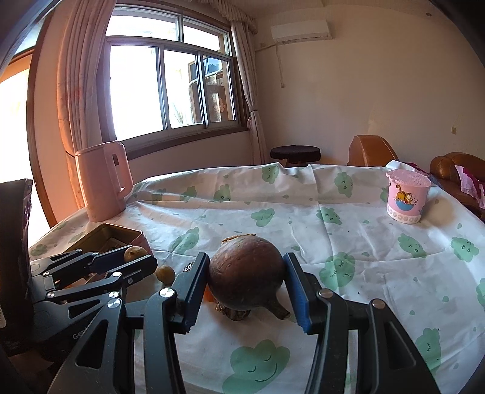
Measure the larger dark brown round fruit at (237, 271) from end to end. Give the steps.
Real span ~ 4.4 cm
Opposite edges: (209, 266), (283, 280)
Span in the image = sqrt((283 - 209)**2 + (280 - 266)**2) = 75 px
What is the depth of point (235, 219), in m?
0.356
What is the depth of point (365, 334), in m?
0.053
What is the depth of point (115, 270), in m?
0.118
